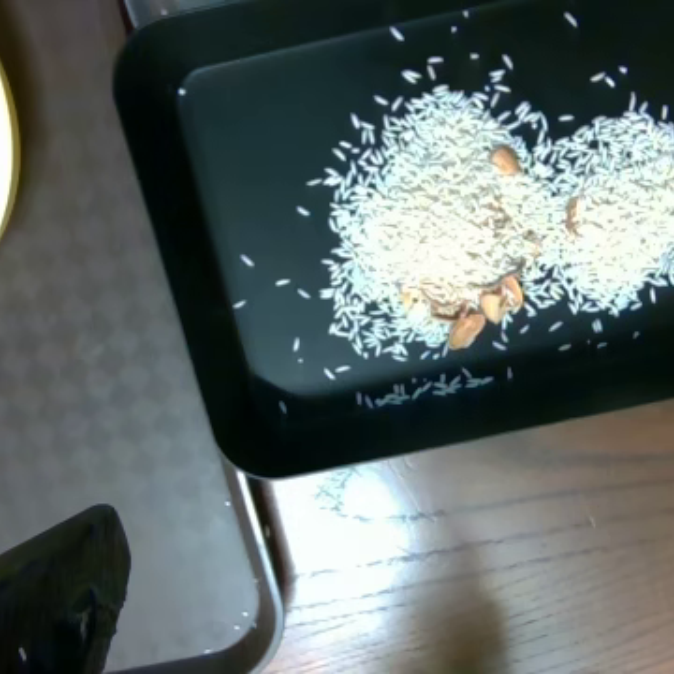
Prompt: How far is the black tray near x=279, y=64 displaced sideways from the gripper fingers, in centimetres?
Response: 5.9 to the left

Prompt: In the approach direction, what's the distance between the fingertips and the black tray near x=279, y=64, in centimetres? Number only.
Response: 21.4

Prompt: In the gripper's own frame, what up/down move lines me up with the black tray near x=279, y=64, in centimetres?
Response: 6.8 up

